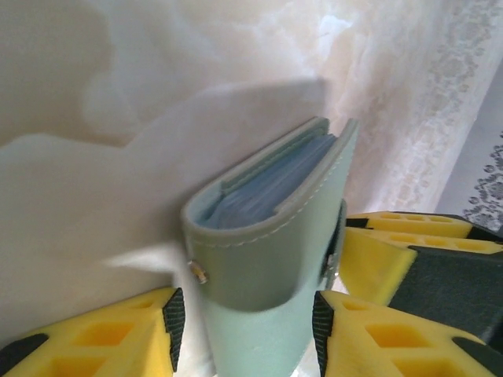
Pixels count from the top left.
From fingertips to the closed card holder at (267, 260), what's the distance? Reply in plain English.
Straight-line range from the fingertips to the closed card holder at (267, 260): 2.1 cm.
